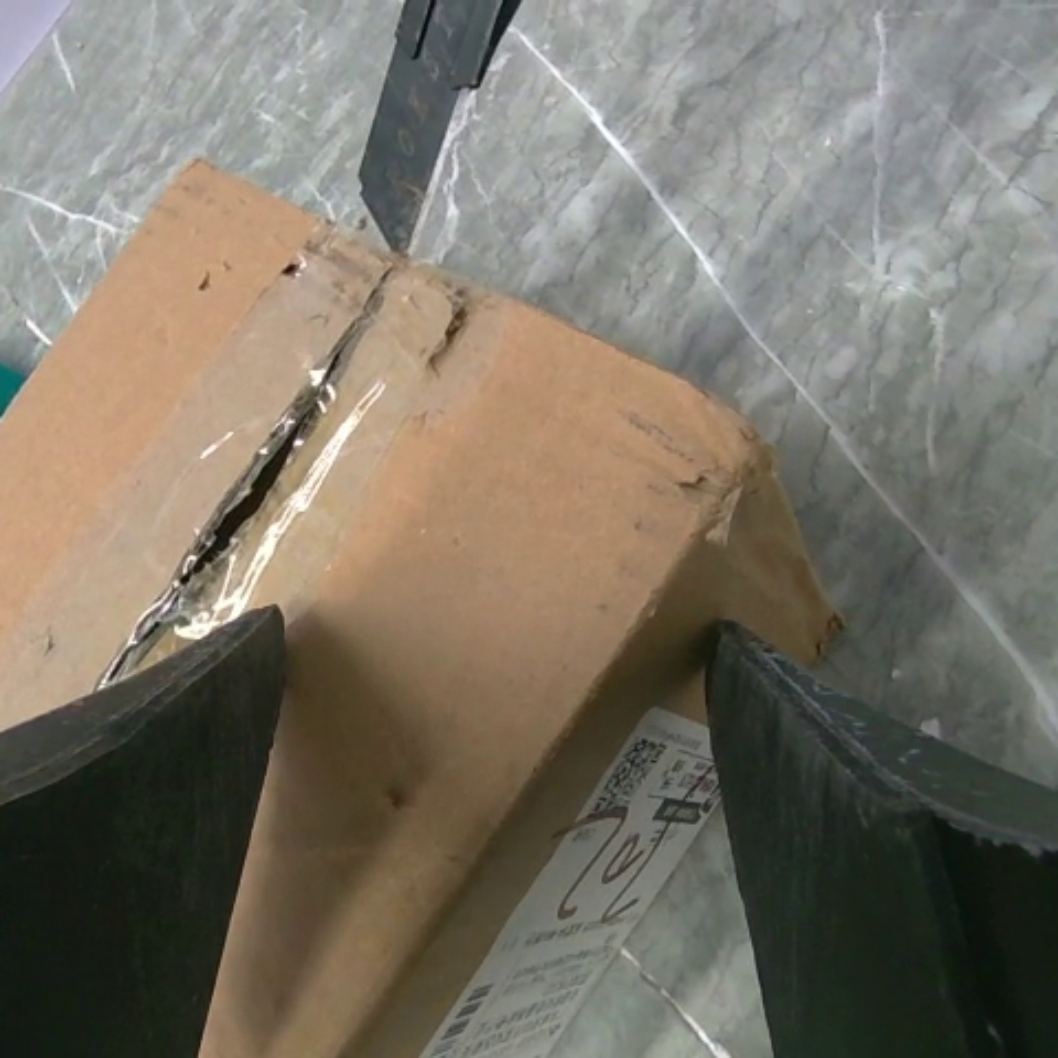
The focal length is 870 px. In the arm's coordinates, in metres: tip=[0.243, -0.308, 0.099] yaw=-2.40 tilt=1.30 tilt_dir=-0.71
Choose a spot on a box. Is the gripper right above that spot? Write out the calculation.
Box: at (505, 534)
Going straight down, the gripper lands at: (496, 637)
Error right in the picture ≈ 0.012 m
Error up in the picture ≈ 0.010 m
Picture right, in the arm's axes = (cos(yaw), sin(yaw)) = (cos(-2.40), sin(-2.40)) = (-0.737, -0.675)
Picture up, in the arm's axes = (-sin(yaw), cos(yaw)) = (0.675, -0.737)
Move = error right × picture right + error up × picture up = 0.012 × (-0.737, -0.675) + 0.010 × (0.675, -0.737) = (-0.002, -0.015) m
Goal = tip + move = (0.243, -0.308) + (-0.002, -0.015) = (0.241, -0.323) m
Length of the move = √((-0.002)² + (-0.015)²) = 0.015 m
Lined up (within 0.02 m)? 0.015 < 0.02, so yes
